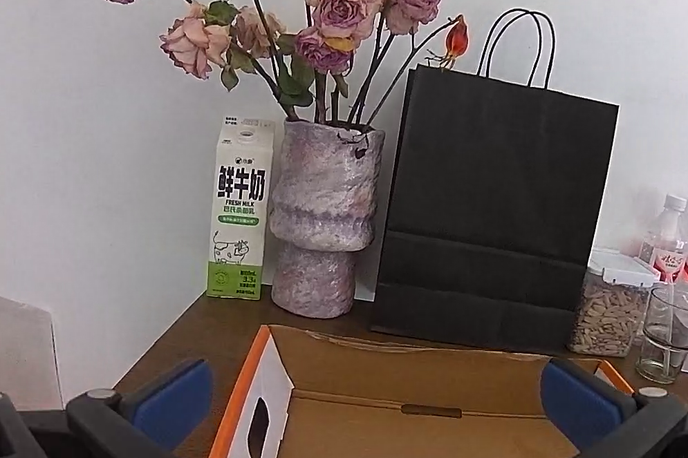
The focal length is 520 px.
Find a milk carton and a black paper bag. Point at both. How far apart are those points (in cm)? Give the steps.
Milk carton: at (245, 148), depth: about 61.7 cm
Black paper bag: at (503, 167), depth: about 59.6 cm
Gap across the image: about 31.3 cm
Depth gap = 61.7 - 59.6 = 2.1 cm
Distance = sqrt(gap across the image^2 + depth gap^2) = sqrt(31.3^2 + 2.1^2) = 31.4 cm
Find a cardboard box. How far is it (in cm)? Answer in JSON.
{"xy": [318, 404], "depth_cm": 45.7}
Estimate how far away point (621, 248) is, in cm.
71.4
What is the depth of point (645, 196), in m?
0.693
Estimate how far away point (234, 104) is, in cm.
69.8
